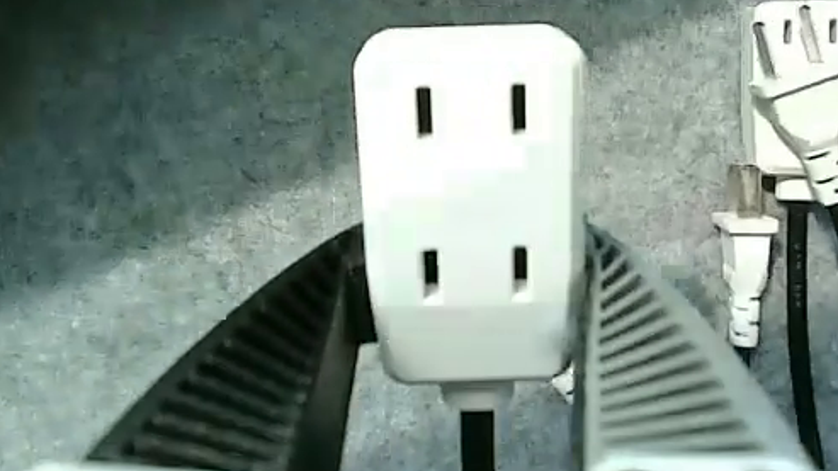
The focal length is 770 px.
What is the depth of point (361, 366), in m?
0.245
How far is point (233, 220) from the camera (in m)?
0.254
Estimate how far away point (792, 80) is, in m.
0.205
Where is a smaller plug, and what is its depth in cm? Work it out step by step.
Position in the image: (747, 228)
Edge pixels: (738, 165), (759, 328)
Span in pixels = sqrt((759 - 738)^2 + (328 - 165)^2) = 164 px
True span ≈ 4.8 cm
Distance from the camera = focal length * true span / span in pixels = 770 * 4.8 / 164 = 22.5 cm
